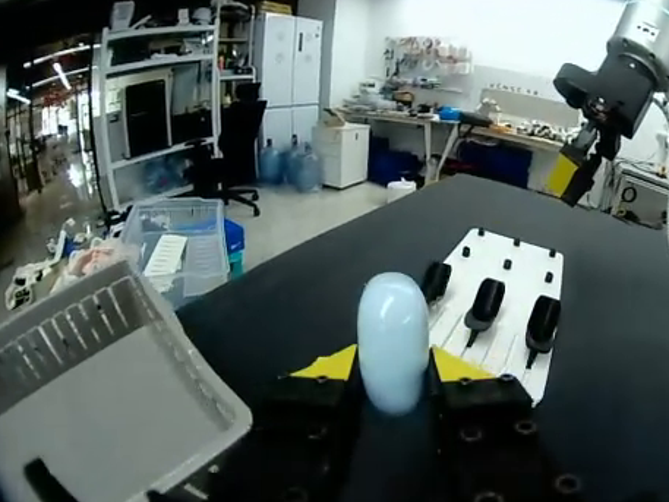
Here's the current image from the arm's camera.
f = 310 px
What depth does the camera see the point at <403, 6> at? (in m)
About 2.85 m.

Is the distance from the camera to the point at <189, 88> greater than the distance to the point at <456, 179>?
Yep.

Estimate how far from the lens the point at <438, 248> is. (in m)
About 0.43 m.

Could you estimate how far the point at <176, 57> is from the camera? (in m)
About 2.22 m.

